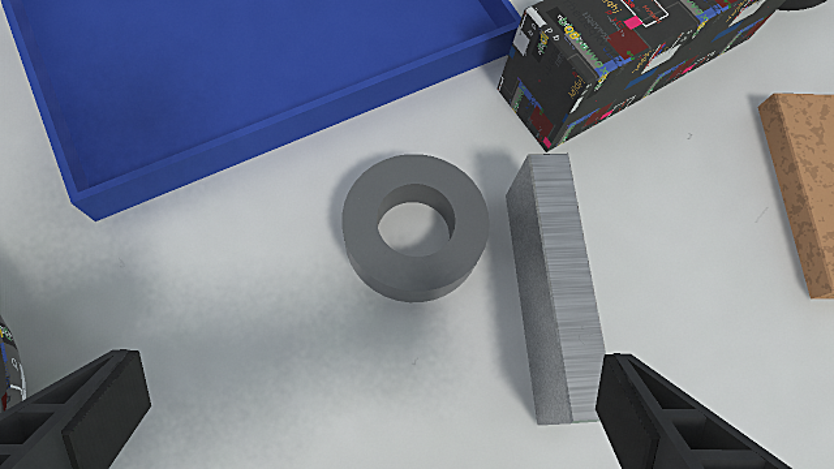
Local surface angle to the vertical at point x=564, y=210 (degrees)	90
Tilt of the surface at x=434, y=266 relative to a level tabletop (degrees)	0
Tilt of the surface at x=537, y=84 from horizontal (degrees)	90
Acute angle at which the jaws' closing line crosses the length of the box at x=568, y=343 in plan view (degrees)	86
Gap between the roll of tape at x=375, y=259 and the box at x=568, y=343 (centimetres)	1.3
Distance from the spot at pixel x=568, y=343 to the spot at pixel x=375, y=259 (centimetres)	7.8
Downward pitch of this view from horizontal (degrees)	69
